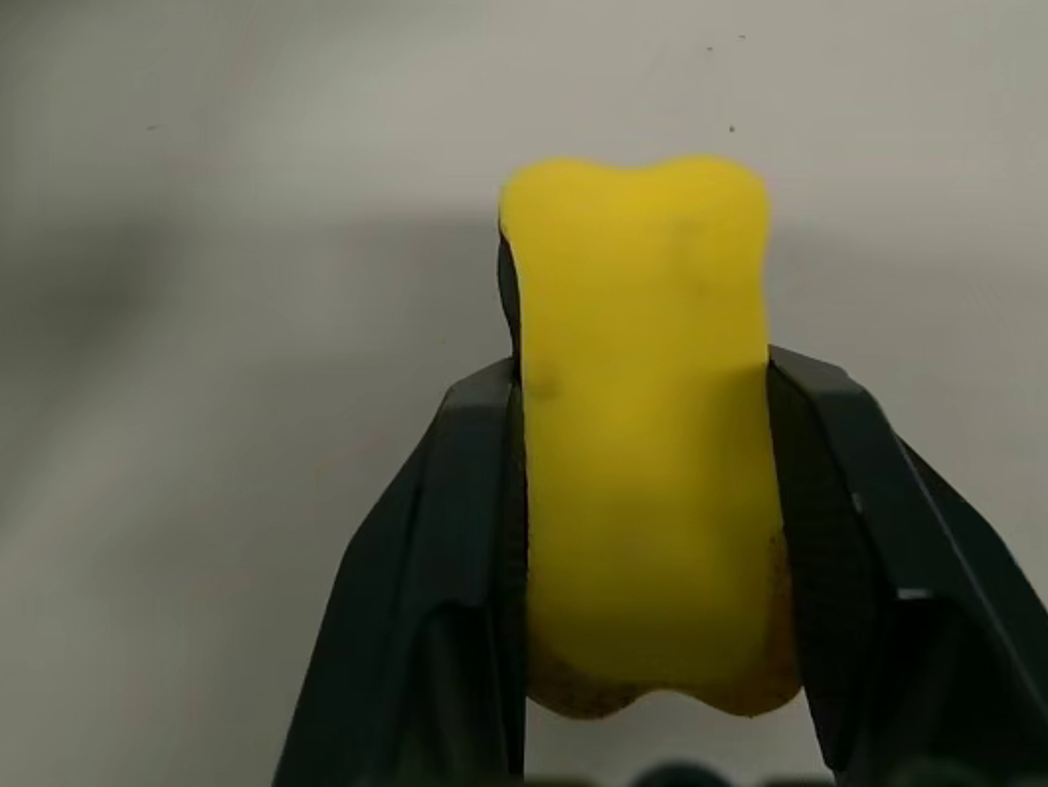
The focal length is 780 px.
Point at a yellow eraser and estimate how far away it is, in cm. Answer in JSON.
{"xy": [643, 432], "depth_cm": 8.5}
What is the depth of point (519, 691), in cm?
6.9
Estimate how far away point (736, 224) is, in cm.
10.2
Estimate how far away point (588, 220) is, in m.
0.100
